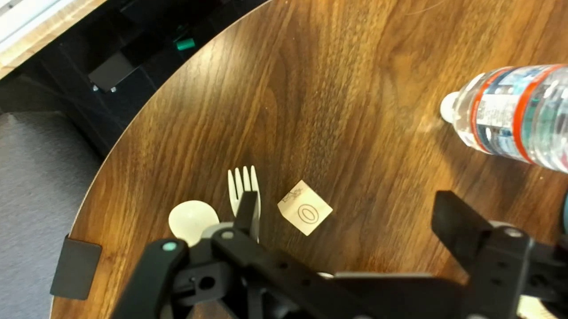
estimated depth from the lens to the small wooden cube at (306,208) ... 10.1 inches
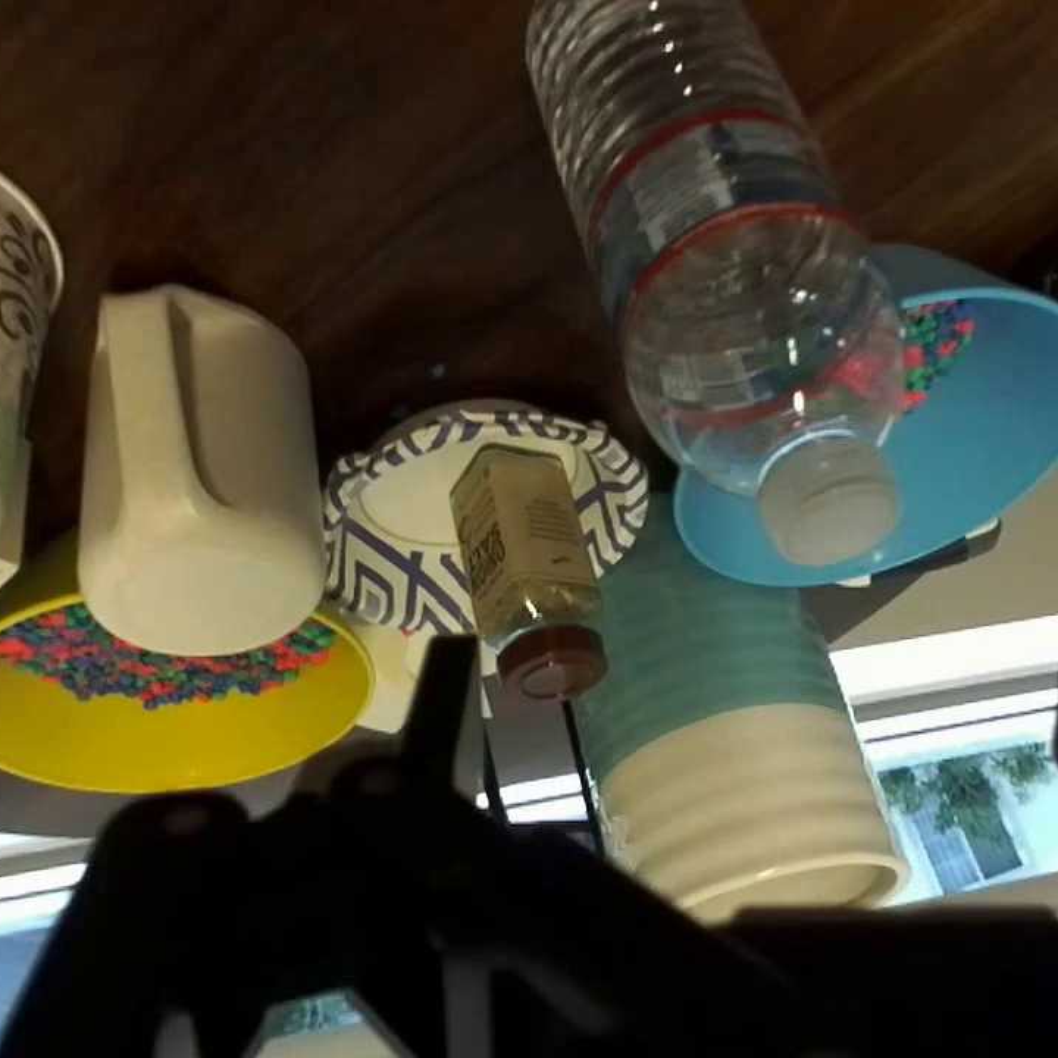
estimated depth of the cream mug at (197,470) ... 13.6 inches
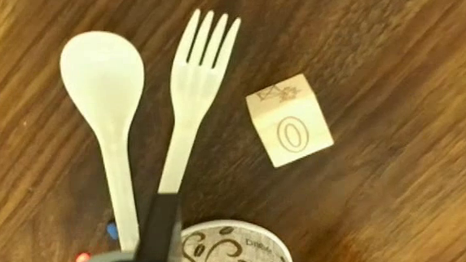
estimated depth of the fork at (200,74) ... 11.1 inches
